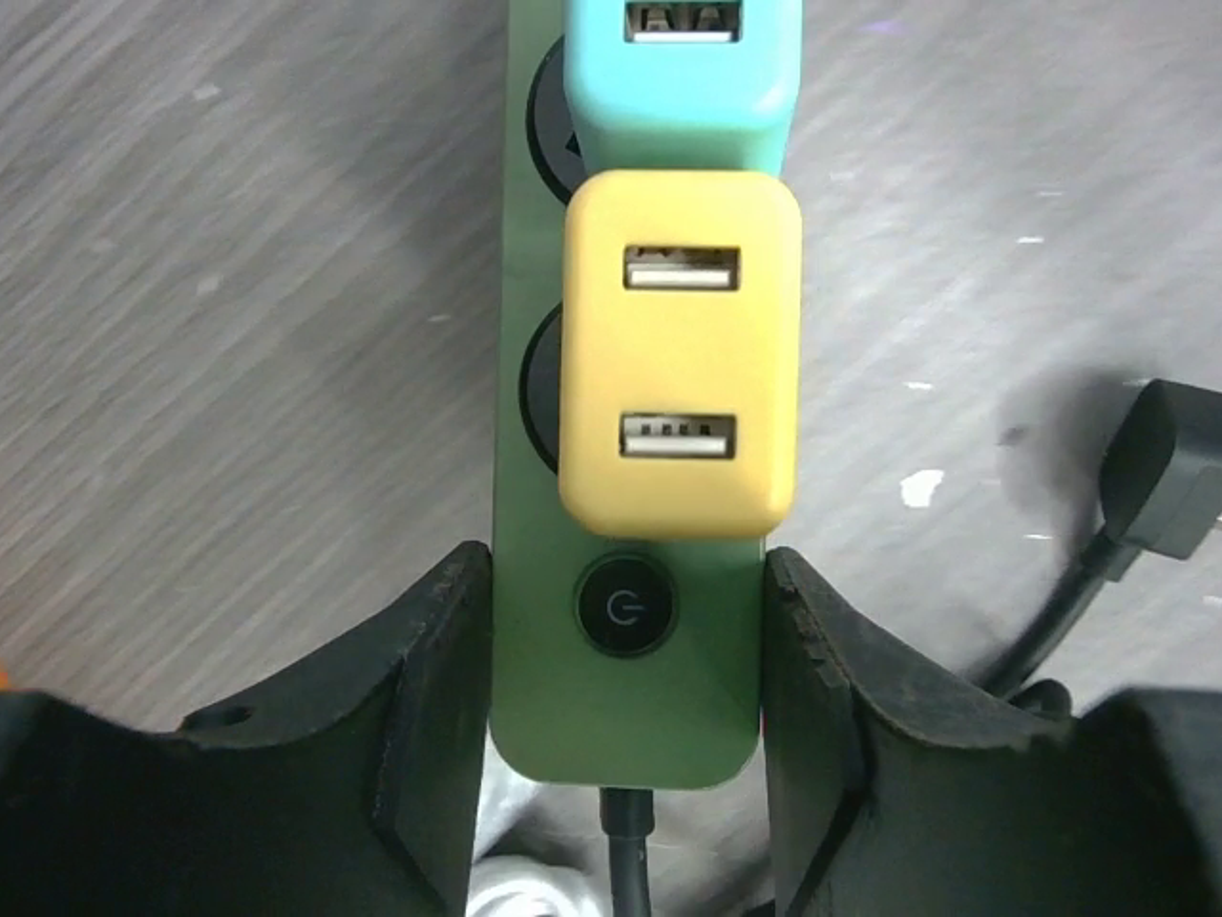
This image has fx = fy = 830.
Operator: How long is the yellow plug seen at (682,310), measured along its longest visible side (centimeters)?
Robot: 3.8 cm
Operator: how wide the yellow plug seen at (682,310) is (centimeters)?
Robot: 2.4 cm
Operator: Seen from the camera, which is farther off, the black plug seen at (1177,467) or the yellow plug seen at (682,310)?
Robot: the black plug
